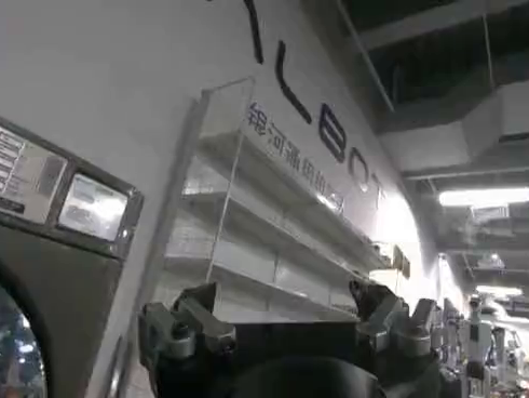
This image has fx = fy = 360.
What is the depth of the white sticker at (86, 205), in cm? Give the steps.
True size ≈ 9.8 cm
Opposite edges: (66, 198), (121, 218)
Size in pixels = √((121 − 66)² + (218 − 198)²) = 59 px
Distance from the camera = focal length × true size / size in pixels = 360 × 9.8 / 59 = 59.8 cm
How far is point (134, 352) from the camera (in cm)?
166.7
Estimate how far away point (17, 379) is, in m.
0.486
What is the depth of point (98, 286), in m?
0.589
